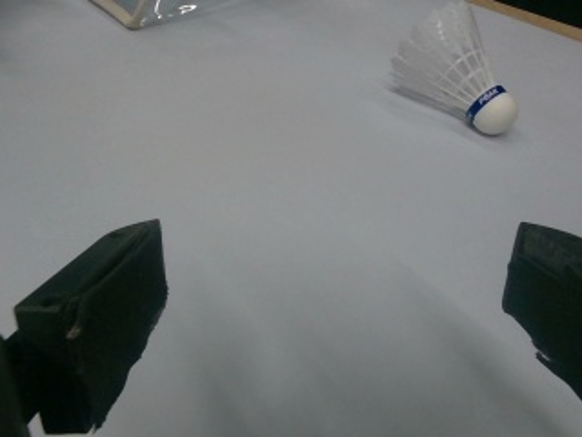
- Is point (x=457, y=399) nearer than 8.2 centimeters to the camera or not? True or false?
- false
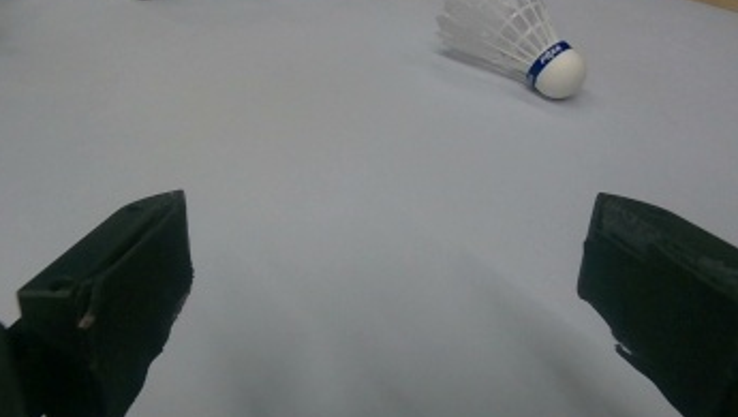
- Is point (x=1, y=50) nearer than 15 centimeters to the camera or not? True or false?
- false
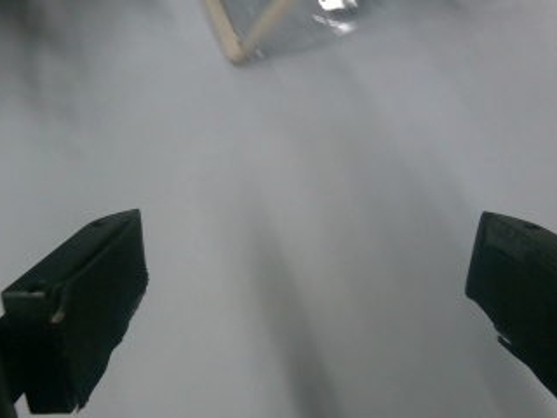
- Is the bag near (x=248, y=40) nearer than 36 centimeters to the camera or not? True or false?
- true
